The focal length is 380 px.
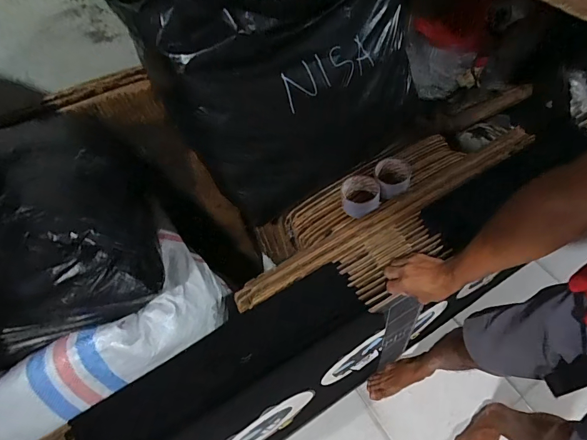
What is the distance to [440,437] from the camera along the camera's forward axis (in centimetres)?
104.4

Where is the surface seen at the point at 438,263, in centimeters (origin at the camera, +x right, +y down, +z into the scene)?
(24.0, 7.2, 59.9)

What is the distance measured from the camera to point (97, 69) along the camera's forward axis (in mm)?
1029

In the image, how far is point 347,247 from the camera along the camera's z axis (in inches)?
28.93

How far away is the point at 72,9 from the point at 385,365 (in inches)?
48.90

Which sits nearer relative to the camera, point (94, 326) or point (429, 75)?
point (94, 326)

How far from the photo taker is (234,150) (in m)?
0.680

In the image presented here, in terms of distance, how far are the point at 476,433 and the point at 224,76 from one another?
111.4 cm

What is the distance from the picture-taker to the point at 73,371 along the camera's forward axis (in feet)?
2.053

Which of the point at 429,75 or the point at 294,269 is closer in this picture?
the point at 294,269

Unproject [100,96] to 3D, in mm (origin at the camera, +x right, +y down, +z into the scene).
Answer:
(-379, -245, 786)

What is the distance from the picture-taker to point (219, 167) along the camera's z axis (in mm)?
702

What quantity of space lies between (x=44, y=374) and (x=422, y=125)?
0.877 meters

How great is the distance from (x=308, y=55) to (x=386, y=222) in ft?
1.131

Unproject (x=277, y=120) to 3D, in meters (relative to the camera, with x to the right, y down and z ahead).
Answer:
(-0.024, -0.170, 0.651)

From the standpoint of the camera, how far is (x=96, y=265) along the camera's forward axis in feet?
1.829

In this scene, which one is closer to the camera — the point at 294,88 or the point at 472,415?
the point at 294,88

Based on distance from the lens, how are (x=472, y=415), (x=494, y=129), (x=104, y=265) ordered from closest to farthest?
(x=104, y=265) → (x=472, y=415) → (x=494, y=129)

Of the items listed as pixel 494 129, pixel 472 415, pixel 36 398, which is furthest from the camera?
pixel 494 129

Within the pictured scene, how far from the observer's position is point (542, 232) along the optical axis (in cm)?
39.6

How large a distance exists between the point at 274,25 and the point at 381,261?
17.75 inches

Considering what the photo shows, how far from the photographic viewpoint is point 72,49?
0.986 meters

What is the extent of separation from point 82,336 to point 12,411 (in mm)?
150
